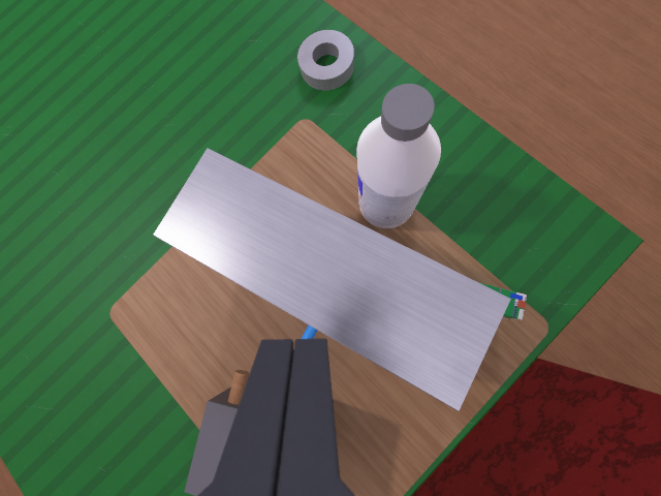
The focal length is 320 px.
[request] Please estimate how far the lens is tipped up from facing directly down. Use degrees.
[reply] 12
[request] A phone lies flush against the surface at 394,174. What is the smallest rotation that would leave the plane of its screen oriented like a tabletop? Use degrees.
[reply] 62
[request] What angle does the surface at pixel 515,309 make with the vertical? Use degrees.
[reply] 90
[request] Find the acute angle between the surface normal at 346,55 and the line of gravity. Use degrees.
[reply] 0
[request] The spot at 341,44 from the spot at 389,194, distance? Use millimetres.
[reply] 241
